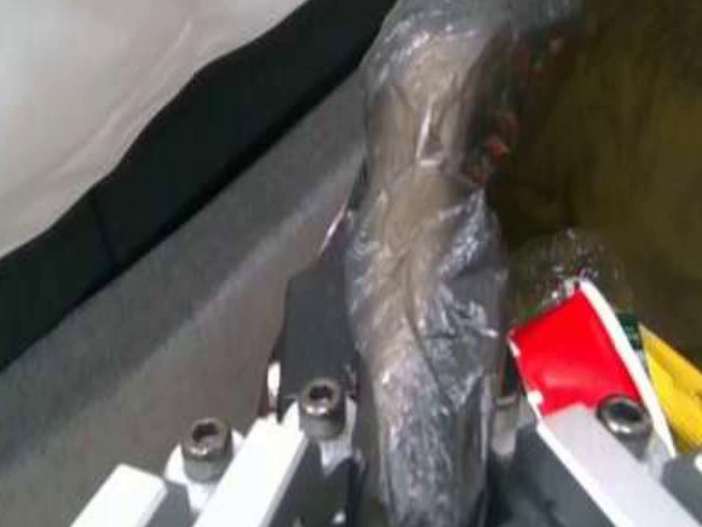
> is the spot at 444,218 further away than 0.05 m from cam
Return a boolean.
true
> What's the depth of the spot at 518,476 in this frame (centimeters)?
9.7 cm
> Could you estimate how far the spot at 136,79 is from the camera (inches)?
7.4 in
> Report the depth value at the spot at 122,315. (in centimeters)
28.5 cm
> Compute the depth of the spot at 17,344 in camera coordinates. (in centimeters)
25.8 cm
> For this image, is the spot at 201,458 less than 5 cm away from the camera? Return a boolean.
false
